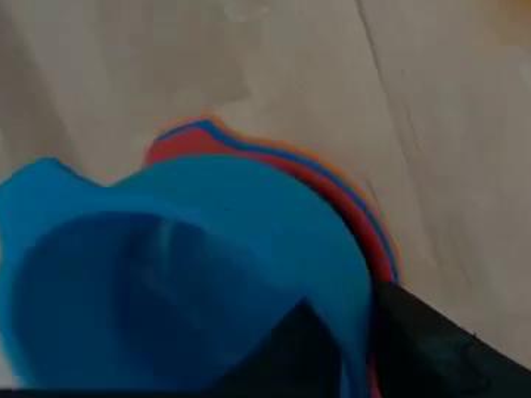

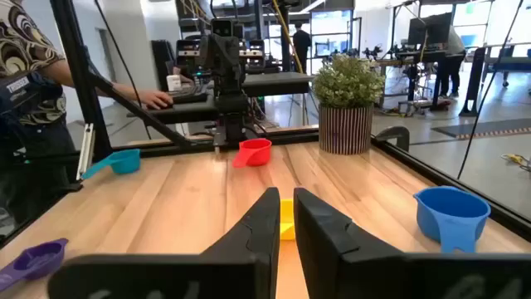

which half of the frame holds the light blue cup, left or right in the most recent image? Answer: right
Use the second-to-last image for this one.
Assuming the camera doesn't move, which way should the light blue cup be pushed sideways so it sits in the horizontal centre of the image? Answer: right
